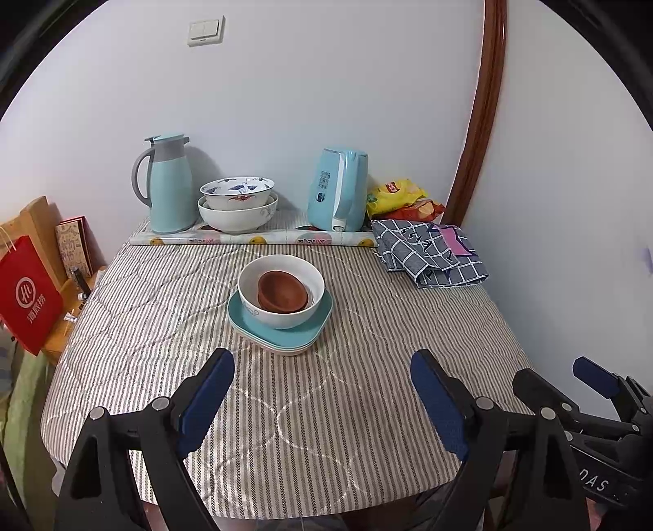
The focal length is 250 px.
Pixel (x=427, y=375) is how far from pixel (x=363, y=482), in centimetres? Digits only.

22.7

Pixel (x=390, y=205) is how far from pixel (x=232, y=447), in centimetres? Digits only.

63.1

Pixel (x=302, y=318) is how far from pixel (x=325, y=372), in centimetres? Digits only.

8.3

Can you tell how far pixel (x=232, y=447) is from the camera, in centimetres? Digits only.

23.6

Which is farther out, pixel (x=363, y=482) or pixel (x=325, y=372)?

pixel (x=325, y=372)

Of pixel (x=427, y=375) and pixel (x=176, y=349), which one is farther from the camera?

pixel (x=176, y=349)

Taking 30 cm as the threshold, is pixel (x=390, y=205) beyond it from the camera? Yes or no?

yes

